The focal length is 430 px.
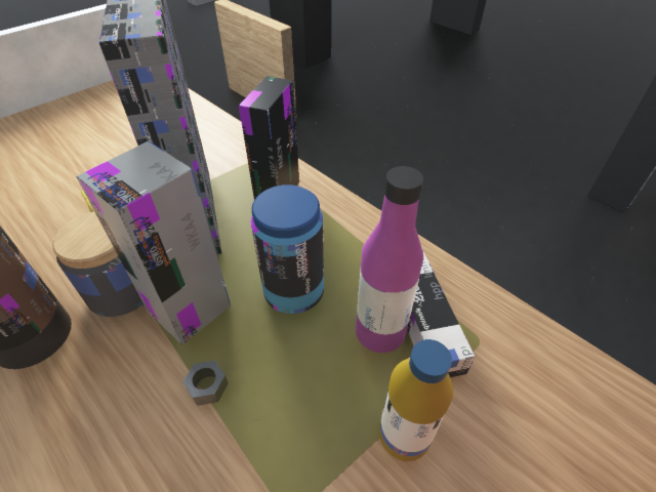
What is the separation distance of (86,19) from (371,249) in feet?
2.76

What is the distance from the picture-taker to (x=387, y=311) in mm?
440

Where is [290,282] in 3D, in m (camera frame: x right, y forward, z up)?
(-0.042, 0.486, -0.041)

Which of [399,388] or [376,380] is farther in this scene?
[376,380]

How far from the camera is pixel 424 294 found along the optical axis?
0.51 metres

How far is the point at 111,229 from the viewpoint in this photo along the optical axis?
409mm

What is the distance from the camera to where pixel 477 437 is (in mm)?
437

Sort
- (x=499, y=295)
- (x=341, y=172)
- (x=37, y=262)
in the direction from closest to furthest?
(x=499, y=295) < (x=37, y=262) < (x=341, y=172)

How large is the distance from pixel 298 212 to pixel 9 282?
0.29 metres

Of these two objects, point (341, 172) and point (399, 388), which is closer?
point (399, 388)

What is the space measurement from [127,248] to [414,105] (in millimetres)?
1891

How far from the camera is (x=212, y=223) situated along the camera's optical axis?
22.16 inches

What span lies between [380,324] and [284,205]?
0.16 metres

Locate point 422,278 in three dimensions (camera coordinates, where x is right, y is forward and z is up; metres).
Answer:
(0.115, 0.526, -0.039)

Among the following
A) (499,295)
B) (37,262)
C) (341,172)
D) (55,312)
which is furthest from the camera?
(341,172)

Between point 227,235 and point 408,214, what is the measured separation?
0.34 m

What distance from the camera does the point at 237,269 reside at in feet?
1.93

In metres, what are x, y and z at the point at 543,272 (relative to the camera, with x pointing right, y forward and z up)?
(0.678, 1.361, -0.082)

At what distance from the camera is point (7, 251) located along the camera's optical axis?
16.60 inches

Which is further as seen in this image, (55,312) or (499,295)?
(499,295)

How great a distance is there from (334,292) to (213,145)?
15.79 inches

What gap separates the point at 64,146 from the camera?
79.1cm

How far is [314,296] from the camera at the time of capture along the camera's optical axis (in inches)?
20.66
